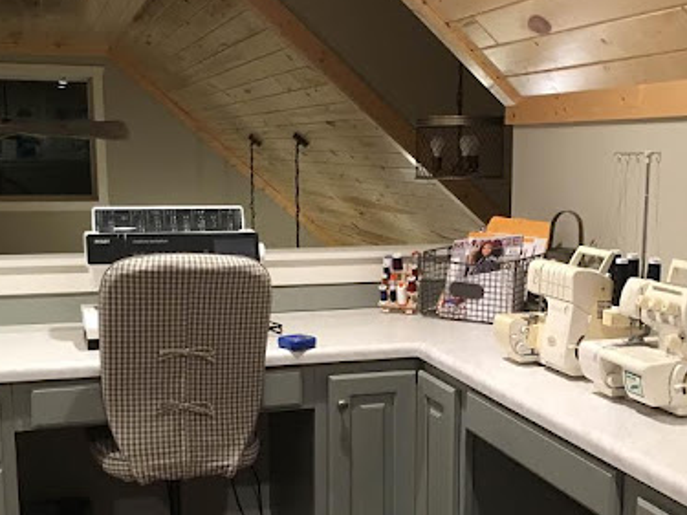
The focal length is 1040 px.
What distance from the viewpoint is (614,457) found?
5.83 feet

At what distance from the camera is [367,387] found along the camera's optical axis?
2696mm

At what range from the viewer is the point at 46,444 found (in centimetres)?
306

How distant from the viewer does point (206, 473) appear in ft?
8.33

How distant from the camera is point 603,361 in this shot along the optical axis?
211 cm

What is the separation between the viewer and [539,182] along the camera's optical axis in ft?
11.0

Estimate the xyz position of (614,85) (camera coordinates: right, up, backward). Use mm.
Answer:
(745, 472, -2864)

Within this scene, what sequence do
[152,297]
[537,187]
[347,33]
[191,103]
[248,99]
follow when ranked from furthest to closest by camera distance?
[191,103], [248,99], [347,33], [537,187], [152,297]

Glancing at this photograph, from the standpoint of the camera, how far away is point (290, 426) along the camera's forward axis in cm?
298

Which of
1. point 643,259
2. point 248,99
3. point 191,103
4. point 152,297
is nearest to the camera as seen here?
point 152,297

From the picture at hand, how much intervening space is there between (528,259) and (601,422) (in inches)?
43.1

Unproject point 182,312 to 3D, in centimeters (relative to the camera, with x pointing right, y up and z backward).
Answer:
(-37, -13, -238)

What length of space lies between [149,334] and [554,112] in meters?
1.48

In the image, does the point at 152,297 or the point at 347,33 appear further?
the point at 347,33

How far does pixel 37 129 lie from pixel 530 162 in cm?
254

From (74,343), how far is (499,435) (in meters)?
1.15

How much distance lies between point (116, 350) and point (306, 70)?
94.2 inches

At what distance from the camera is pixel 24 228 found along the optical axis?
24.0 ft

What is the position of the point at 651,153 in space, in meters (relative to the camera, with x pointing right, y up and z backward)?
(0.81, 0.27, -2.73)

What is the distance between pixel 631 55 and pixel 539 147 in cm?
67

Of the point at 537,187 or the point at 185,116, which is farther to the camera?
the point at 185,116

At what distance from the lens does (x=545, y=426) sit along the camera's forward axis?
2035 millimetres

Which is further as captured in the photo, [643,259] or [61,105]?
[61,105]
